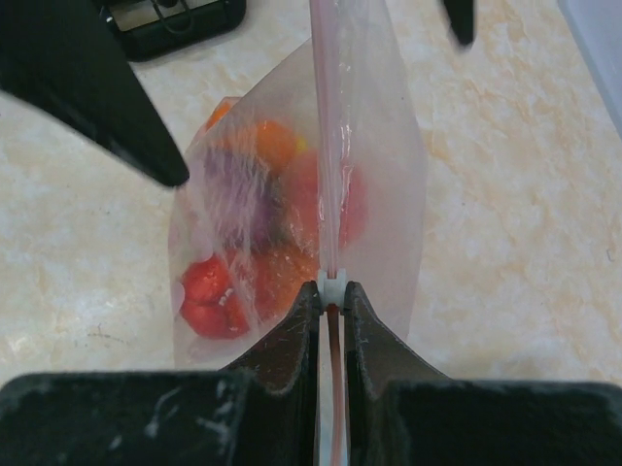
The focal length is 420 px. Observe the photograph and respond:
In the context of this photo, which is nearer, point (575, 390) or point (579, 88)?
point (575, 390)

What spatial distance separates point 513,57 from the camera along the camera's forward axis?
0.48 meters

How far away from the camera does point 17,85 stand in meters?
0.10

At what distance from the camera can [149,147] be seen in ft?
0.39

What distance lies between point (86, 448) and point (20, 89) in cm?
9.4

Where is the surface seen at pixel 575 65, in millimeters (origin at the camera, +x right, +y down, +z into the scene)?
(332, -210, 496)

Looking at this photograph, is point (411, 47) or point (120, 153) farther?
point (411, 47)

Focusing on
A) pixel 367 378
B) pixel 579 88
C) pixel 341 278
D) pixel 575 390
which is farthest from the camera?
pixel 579 88

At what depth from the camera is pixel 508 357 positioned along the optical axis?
0.42m

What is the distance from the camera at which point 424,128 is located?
446 mm

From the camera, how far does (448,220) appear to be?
43.3 cm

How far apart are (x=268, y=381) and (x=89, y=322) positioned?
1.140 ft

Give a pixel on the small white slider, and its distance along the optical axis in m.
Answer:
[330,282], 0.136 m

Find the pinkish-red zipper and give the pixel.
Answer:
(327, 146)

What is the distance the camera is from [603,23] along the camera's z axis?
1.625ft

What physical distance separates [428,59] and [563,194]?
22.0 centimetres

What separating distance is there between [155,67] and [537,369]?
0.49m

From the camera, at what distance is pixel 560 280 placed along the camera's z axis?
0.44 meters

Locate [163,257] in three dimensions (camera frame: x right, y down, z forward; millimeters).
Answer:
(-129, 22, 383)
